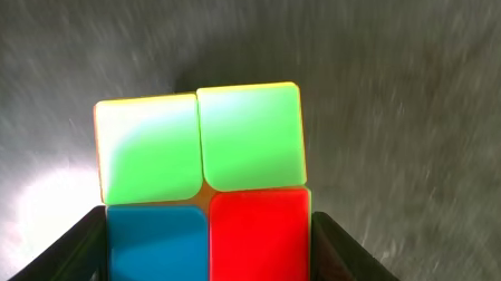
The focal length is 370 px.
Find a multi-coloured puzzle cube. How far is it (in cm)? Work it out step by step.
Pixel: (205, 195)
Edge pixels: (105, 203), (304, 184)
Apparent size = sqrt((304 - 105)**2 + (203 - 184)**2) = 200 px
True size ~ 4.8 cm
Depth = focal length * true size / apparent size = 370 * 4.8 / 200 = 8.9 cm
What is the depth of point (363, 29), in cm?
17.3
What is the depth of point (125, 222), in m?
0.085
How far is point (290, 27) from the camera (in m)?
0.172
